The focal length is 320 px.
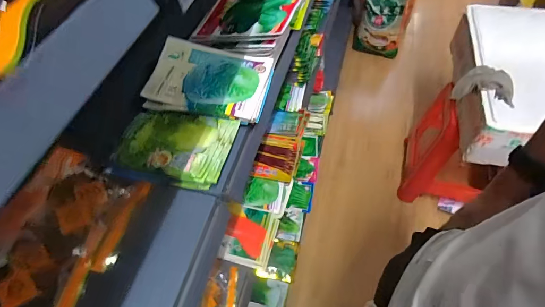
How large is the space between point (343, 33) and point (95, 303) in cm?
181.2

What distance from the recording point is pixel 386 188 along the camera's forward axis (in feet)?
5.152

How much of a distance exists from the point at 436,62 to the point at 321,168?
1.018m

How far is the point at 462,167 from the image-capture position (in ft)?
3.734

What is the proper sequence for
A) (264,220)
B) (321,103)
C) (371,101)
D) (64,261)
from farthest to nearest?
(371,101) > (321,103) > (264,220) > (64,261)

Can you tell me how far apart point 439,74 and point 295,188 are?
4.265ft

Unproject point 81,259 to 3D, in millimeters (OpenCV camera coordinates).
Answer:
(-239, 133, 397)

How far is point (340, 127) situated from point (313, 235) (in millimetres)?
687

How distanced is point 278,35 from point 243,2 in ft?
0.465

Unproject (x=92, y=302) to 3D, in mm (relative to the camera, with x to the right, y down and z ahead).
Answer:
(-249, 206, 440)

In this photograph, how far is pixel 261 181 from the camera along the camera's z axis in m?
0.849

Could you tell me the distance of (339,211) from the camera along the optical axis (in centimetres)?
154.9

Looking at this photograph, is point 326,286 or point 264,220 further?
point 326,286

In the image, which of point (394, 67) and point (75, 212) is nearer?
point (75, 212)

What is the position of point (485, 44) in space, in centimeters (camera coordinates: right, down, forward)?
(77.9, -39.7, 116.0)

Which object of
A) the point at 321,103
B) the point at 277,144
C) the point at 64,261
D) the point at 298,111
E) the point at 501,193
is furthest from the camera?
the point at 321,103

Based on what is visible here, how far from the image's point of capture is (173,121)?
519 millimetres

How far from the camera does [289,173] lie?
84.8cm

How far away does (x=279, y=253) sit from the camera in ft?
3.757

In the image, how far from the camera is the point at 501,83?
876mm

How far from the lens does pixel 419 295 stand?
0.331 m

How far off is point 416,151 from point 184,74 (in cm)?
120.5

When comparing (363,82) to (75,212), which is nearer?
(75,212)
